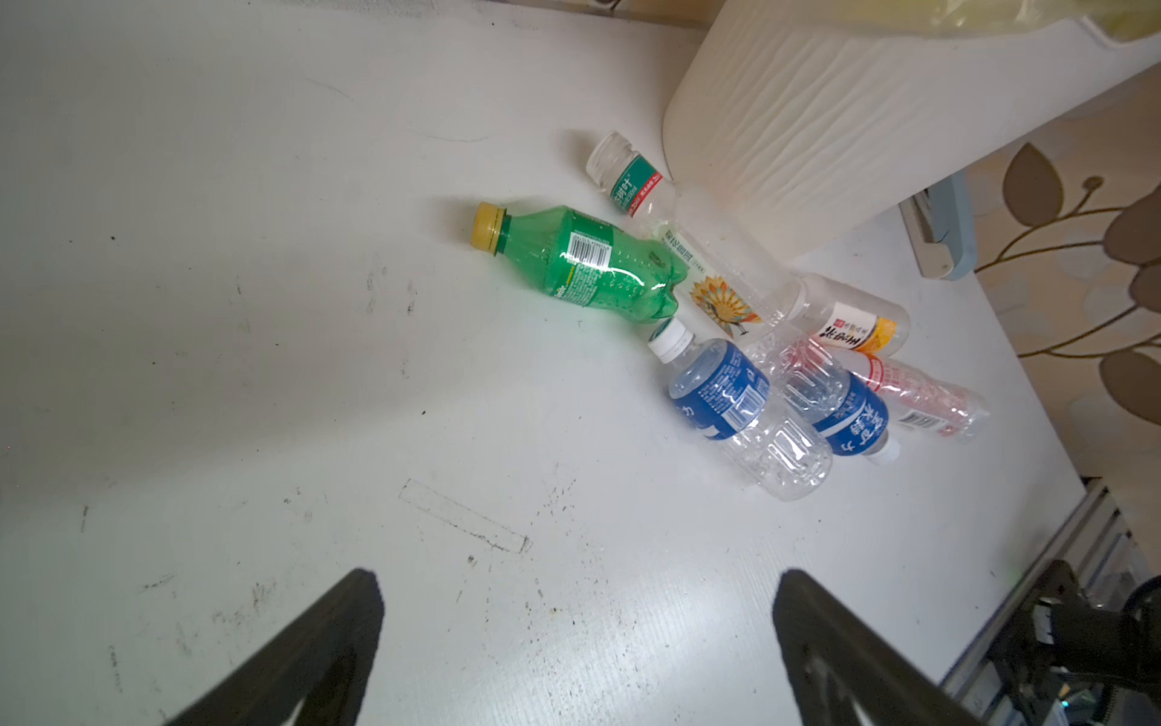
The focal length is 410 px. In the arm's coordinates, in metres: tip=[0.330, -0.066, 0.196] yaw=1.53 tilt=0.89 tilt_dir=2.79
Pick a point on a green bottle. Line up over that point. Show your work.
Green bottle: pixel (598, 268)
Spot straight below the gripper: (469, 556)
Gap right in the image ≈ 0.064 m
Gap up in the image ≈ 0.173 m
Image right, in the arm's axes = (cos(yaw), sin(yaw)) = (cos(1.53), sin(1.53)) = (0.041, 0.999)
Image up, in the arm's axes = (-sin(yaw), cos(yaw)) = (-0.999, 0.041)
Move = gap right × image right + gap up × image up = 0.064 × (0.041, 0.999) + 0.173 × (-0.999, 0.041) = (-0.170, 0.071) m
New position = tip + move = (0.330, -0.066) + (-0.170, 0.071) = (0.160, 0.005) m
Distance to move = √((-0.170)² + 0.071²) = 0.184 m
Lined up before moving (within 0.02 m)? 0.184 ≥ 0.02, so no
